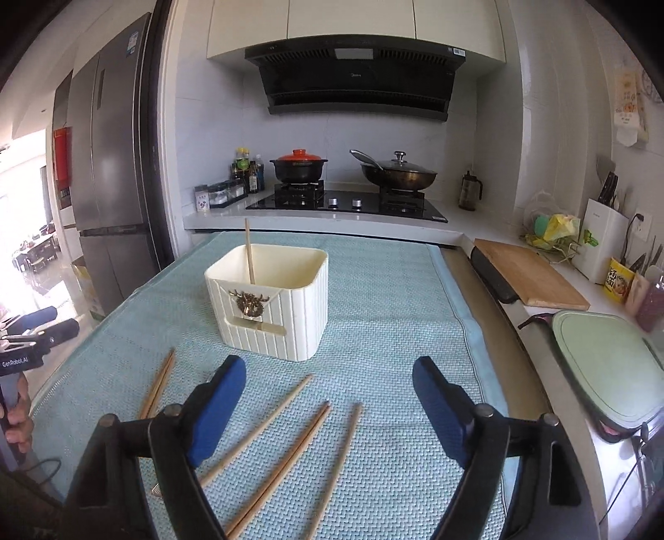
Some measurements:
What's the spatial distance between pixel <281, 276> and pixel <301, 228>?
Options: 435 mm | 697 mm | 272 mm | 1115 mm
435 mm
how far away is pixel <233, 467> from the camera in this shot
Options: 141 mm | 217 mm
217 mm
What's the distance from my viewpoint to pixel <377, 465>?
Options: 109 mm | 228 mm
228 mm
Could you check if pixel <191, 401> is closer to the camera than 100 mm?
Options: Yes | No
Yes
So how far away from us is pixel <301, 228> in this picture?
Options: 416 mm | 830 mm
830 mm
Check whether the distance from the camera to pixel <335, 257> is below 290 mm.
Options: No | Yes
No
Find the distance between pixel <191, 401> and pixel <233, 467>.
Options: 222 mm | 422 mm
222 mm
Estimate the distance from the camera to pixel <281, 276>.
Options: 432 mm | 229 mm
432 mm
